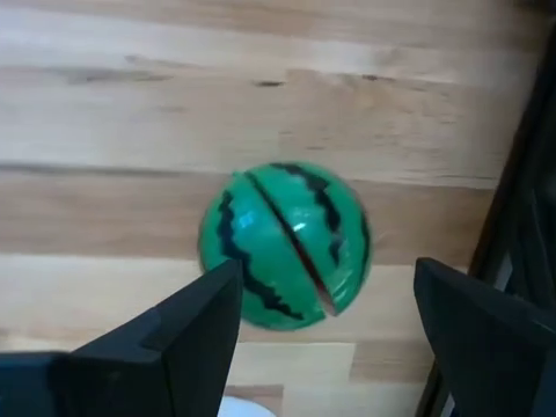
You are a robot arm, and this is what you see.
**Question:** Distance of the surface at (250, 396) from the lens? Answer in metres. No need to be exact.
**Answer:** around 0.22 m

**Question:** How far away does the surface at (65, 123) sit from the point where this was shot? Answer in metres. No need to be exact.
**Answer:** around 0.15 m

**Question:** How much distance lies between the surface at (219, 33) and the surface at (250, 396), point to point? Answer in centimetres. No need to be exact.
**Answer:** around 20 cm

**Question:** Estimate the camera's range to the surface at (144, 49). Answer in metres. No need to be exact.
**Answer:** around 0.14 m

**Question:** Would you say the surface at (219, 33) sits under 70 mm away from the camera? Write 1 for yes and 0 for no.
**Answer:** 0

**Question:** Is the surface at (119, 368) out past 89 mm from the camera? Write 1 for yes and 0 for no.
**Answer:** 0

